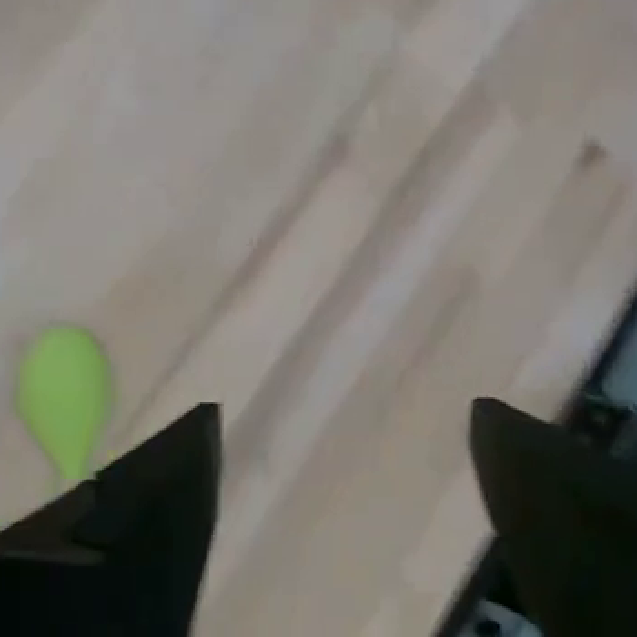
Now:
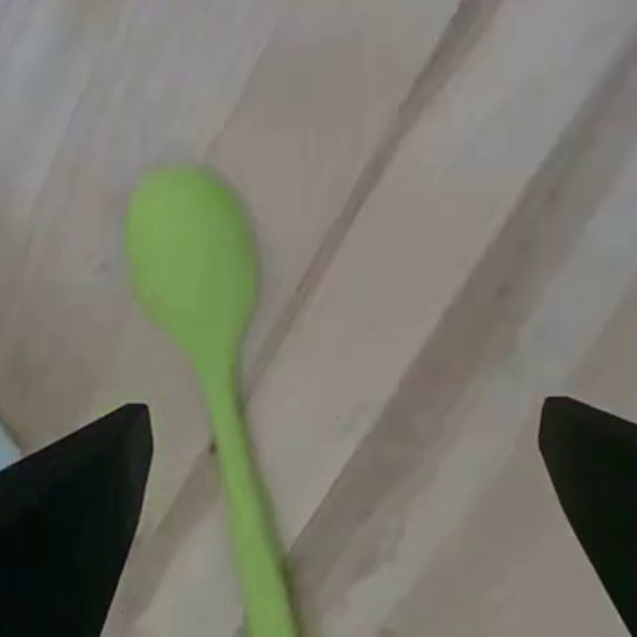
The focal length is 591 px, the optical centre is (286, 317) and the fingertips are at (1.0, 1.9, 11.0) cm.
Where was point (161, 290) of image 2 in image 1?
[40, 409]
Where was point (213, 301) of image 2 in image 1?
[80, 417]
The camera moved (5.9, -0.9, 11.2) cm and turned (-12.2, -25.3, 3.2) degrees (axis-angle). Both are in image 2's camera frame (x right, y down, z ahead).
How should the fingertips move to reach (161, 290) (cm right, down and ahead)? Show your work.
Same point in image 1: (40, 409)
Lens distortion: small
Without the rotation = (40, 409) rotated by (12.2, 25.3, -3.2) degrees = (317, 284)
Shift in x = 317 − 161 = 156 px
Pixels from centre = 317 − 286 = 31 px
Depth = (focal length × move right − pixels from centre × move ahead) / shift = (591 × 5.9 − 31 × 11.2) / 156 = (3486.9 − 347.2) / 156 = 3139.7 / 156 = 20.1 cm
Right of the camera = (x − centre x) × depth / focal length = (161 − 286) × 20.1 / 591 = -4.3 cm
Down from the camera = (y − centre y) × depth / focal length = (290 − 317) × 20.1 / 591 = -0.9 cm
From the fingertips = (right, down, depth) − fingertips = (-4.3, -0.9, 20.1) − (1.0, 1.9, 11.0) = (-5.3, -2.8, 9.1) cm
Between the fingers? no
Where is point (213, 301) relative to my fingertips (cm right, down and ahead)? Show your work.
Same point in image 1: (80, 417)
Lens distortion: small
Without the rotation = (80, 417) rotated by (12.2, 25.3, -3.2) degrees = (353, 290)
Shift in x = 353 − 213 = 140 px
Pixels from centre = 353 − 286 = 67 px
Depth = (focal length × move right − pixels from centre × move ahead) / shift = (591 × 5.9 − 67 × 11.2) / 140 = (3486.9 − 750.4) / 140 = 2736.5 / 140 = 19.5 cm
Right of the camera = (x − centre x) × depth / focal length = (213 − 286) × 19.5 / 591 = -2.4 cm
Down from the camera = (y − centre y) × depth / focal length = (301 − 317) × 19.5 / 591 = -0.5 cm
From the fingertips = (right, down, depth) − fingertips = (-2.4, -0.5, 19.5) − (1.0, 1.9, 11.0) = (-3.4, -2.4, 8.5) cm
Between the fingers? no
